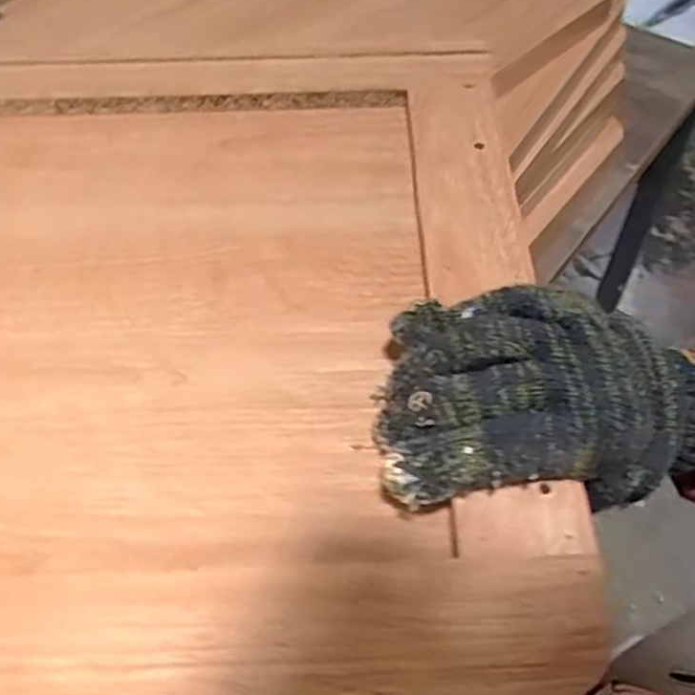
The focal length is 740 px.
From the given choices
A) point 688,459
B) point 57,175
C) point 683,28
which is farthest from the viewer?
point 683,28

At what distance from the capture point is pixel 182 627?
25.7 cm

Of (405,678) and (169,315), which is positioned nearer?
(405,678)

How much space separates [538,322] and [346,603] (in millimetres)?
133

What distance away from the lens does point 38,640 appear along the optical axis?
25.6 centimetres

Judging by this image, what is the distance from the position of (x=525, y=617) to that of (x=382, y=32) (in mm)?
480

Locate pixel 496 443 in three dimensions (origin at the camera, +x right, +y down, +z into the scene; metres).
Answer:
(0.055, 0.036, 0.272)

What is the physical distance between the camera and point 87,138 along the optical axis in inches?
17.07

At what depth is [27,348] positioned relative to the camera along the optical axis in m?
0.345

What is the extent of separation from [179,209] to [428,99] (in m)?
0.154

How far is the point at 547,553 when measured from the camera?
268 millimetres

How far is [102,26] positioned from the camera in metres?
0.557

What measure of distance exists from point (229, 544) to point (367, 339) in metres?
0.113

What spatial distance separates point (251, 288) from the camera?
1.198ft

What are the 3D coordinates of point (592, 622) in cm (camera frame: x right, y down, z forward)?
(8.5, 9.6, 25.2)

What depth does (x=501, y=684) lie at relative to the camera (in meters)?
0.243

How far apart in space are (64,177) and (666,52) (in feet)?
2.156

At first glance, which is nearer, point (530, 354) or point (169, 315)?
point (530, 354)

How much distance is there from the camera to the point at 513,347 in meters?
0.291

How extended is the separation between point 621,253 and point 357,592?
3.237ft

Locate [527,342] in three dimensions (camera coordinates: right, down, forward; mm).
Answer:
(71, -2, 291)

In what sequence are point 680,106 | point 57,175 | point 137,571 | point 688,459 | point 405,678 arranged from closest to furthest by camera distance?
point 405,678, point 137,571, point 688,459, point 57,175, point 680,106

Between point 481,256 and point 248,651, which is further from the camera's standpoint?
point 481,256
